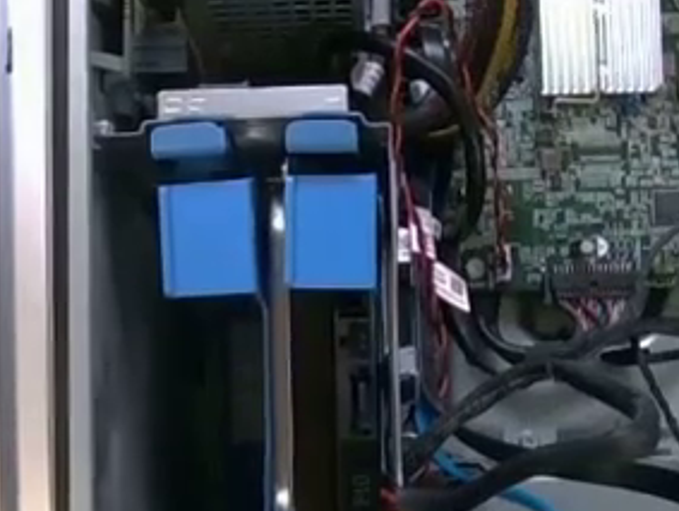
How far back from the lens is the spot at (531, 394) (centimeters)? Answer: Depth: 35.3 centimeters.
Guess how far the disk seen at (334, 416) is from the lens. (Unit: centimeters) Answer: I'd say 21.6 centimeters.
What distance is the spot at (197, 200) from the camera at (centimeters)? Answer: Approximately 21.8 centimeters.
